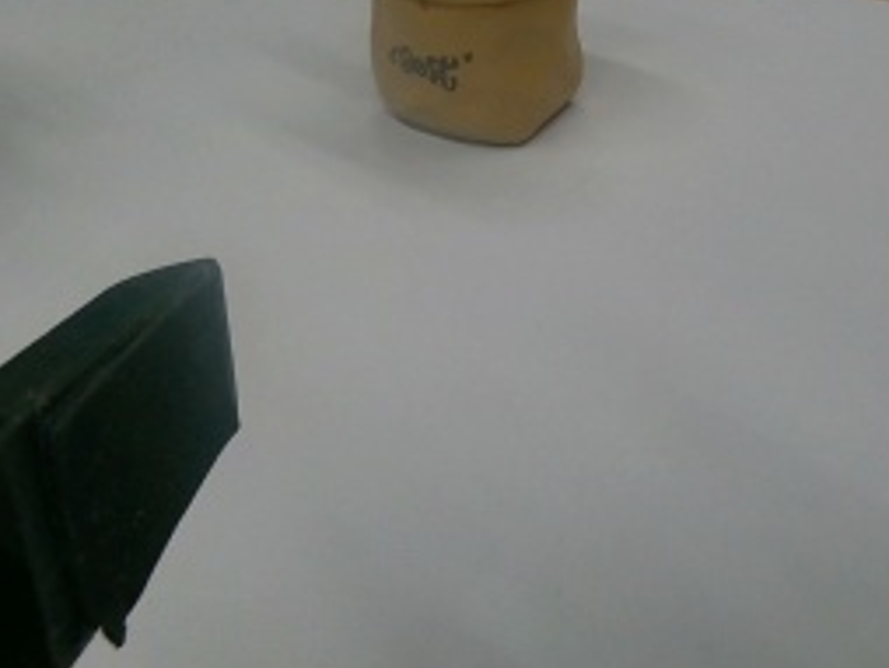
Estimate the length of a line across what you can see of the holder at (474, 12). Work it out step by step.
True size ≈ 7.5 cm
Edge pixels: (376, 15), (575, 15)
Size in the image = 575 - 376 = 199 px
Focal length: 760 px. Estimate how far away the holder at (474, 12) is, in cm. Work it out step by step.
Distance = focal length · true size / size in the image = 760 · 7.5 / 199 = 28.6 cm
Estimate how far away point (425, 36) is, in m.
0.275
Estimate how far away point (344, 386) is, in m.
0.208
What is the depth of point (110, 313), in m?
0.076
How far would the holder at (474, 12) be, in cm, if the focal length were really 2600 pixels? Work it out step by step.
Distance = focal length · true size / size in the image = 2600 · 7.5 / 199 = 98.0 cm
